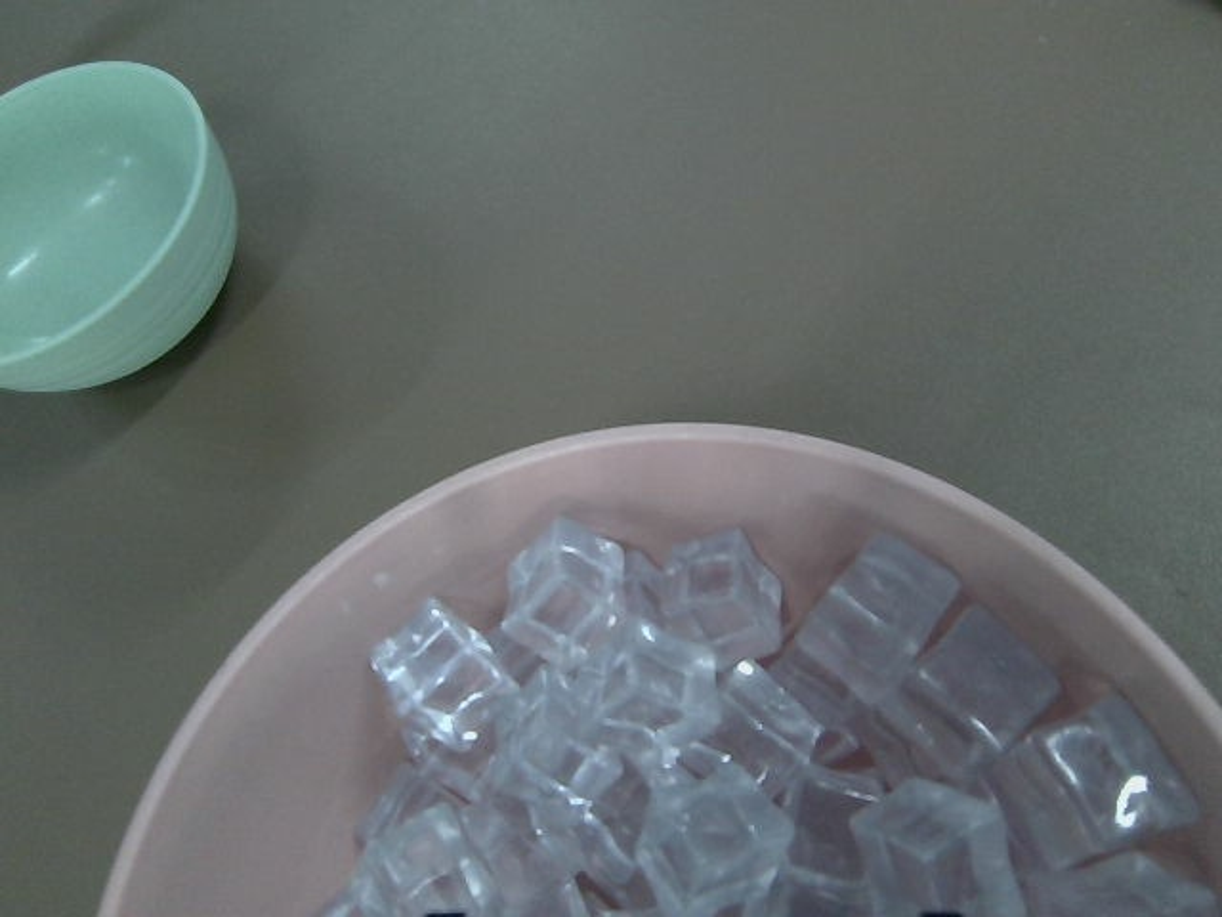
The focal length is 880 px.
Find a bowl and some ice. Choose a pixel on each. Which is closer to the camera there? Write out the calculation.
Bowl: at (117, 186), depth ≈ 36.5 cm
Ice: at (930, 841), depth ≈ 16.4 cm
Comparison: 16.4 < 36.5
Closer to the camera: ice
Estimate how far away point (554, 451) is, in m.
0.175
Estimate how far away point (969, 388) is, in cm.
27.1
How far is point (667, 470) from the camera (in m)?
0.180
